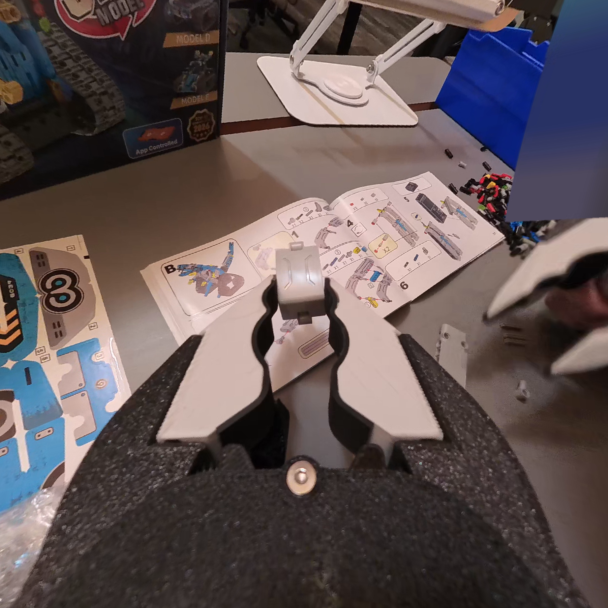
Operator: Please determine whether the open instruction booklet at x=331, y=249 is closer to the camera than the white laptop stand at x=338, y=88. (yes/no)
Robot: Yes.
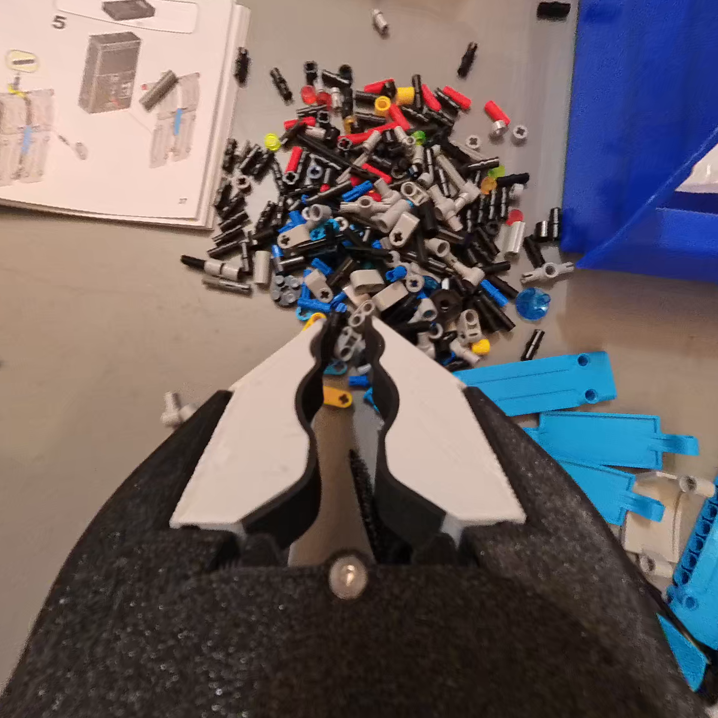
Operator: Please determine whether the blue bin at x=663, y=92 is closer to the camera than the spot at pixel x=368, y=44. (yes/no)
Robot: Yes.
